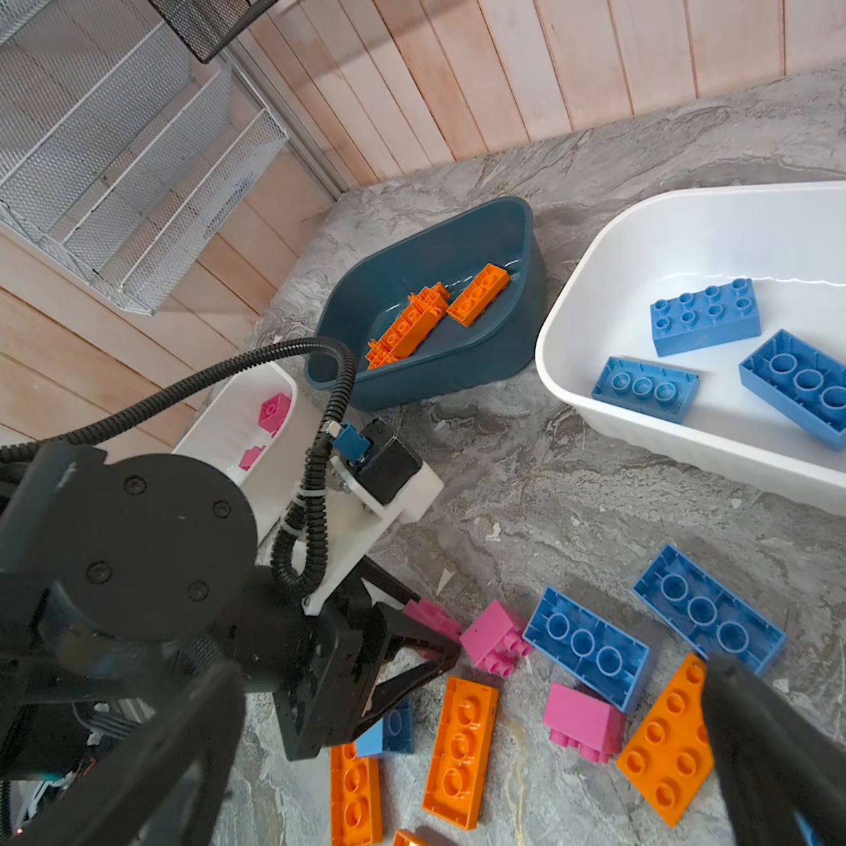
(1) A point one quarter of the way from the orange brick at (x=667, y=756) toward the stray blue brick at (x=827, y=397) lies on which side of the orange brick at (x=667, y=756), right or left?
Solution: right
(2) If the box drawn around the stray blue brick at (x=827, y=397) is expanded until it covers the orange brick at (x=667, y=756) too, which vertical edge of the box stays where it was, the right or left one?
Solution: right
